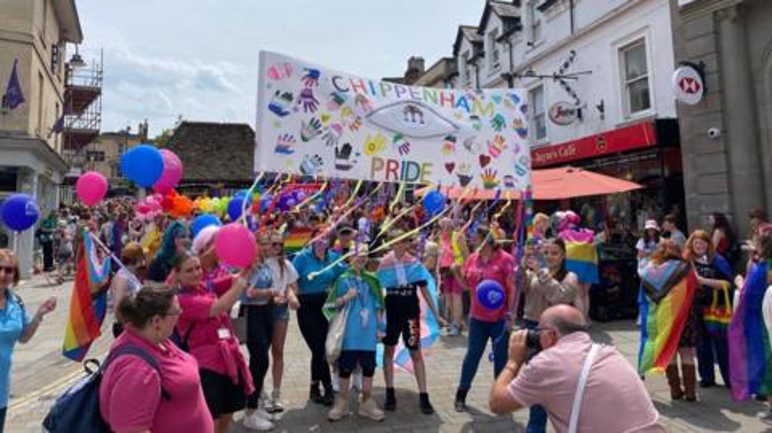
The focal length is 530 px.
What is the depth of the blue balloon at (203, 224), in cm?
510.4
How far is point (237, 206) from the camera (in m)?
6.576
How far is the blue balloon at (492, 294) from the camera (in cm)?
458.6
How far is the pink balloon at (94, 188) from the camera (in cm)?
485.5
